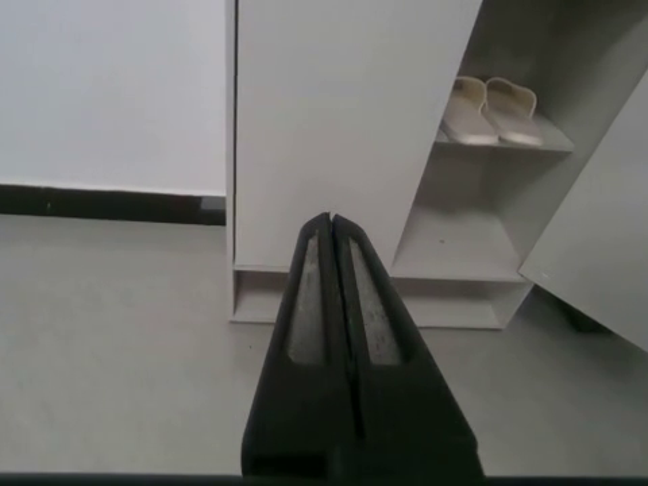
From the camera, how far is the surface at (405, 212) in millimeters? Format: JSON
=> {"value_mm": 650}
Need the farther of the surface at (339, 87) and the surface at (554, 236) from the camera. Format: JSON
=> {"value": "surface at (554, 236)"}
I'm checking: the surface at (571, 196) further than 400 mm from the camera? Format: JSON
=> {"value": true}
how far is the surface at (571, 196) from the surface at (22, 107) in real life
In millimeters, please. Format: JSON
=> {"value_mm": 940}
